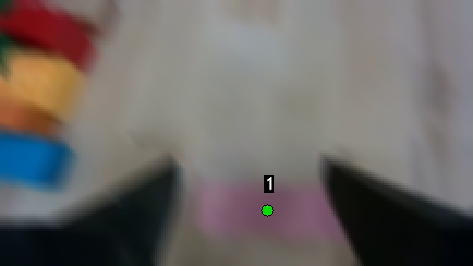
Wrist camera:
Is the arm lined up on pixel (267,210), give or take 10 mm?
No.

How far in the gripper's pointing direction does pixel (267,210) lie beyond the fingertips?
12 mm from the fingertips.

